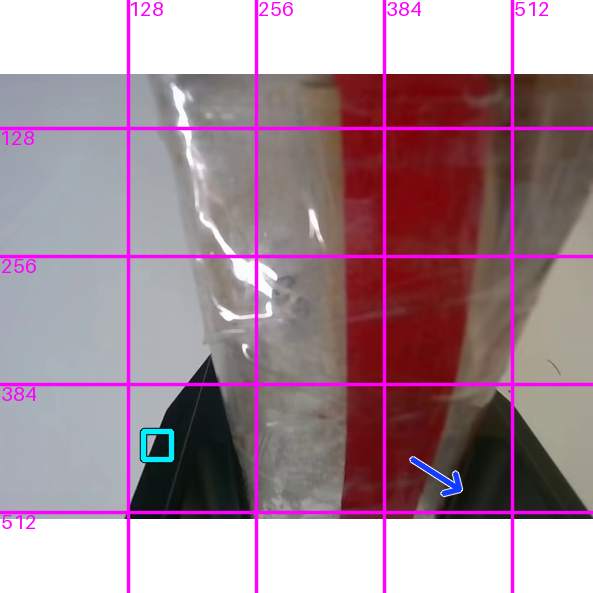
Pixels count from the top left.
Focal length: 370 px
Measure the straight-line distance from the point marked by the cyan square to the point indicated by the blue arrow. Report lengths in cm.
Roughly 5.6 cm

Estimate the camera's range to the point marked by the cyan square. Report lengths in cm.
Roughly 6.3 cm

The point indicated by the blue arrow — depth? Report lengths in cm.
Roughly 6.8 cm

